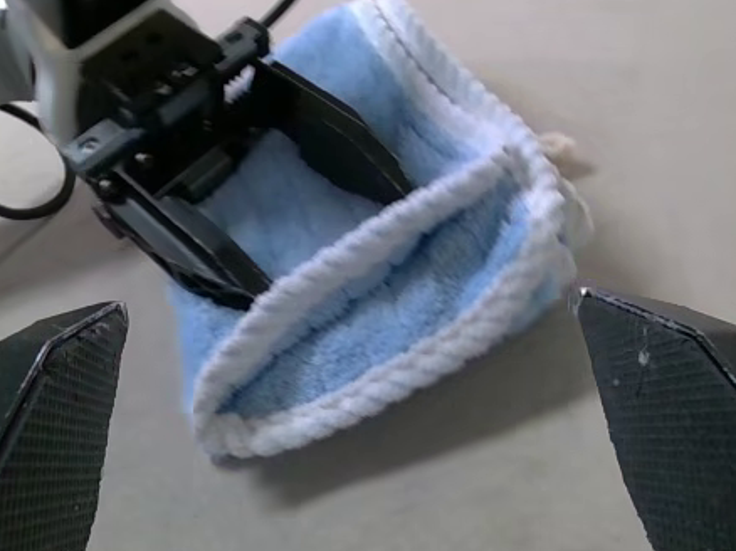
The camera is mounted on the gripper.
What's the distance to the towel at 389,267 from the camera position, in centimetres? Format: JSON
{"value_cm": 17.8}
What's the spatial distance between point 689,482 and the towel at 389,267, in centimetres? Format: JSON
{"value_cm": 10.8}
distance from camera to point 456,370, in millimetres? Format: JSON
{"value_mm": 185}
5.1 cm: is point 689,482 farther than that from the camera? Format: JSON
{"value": true}
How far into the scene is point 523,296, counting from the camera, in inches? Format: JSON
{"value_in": 6.6}
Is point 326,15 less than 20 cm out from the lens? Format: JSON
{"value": false}
